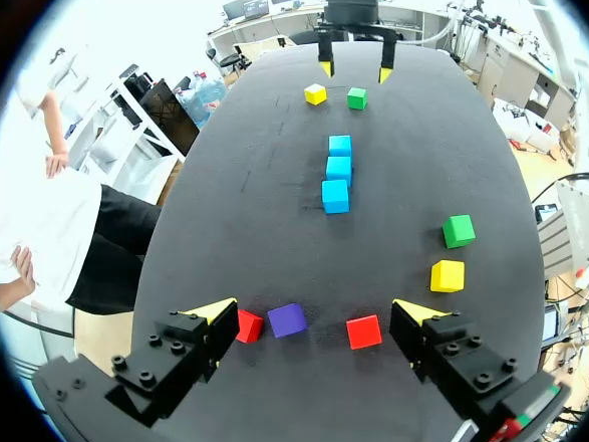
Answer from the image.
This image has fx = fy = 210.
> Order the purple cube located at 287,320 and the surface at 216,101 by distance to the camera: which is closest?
The purple cube located at 287,320
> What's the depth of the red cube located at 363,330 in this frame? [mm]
Around 175 millimetres
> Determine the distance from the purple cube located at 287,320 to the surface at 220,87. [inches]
Around 85.4 inches
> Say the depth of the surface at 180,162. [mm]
Around 1646 millimetres
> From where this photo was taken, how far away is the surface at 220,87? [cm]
Around 168.1 centimetres
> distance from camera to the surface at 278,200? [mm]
Around 297 millimetres
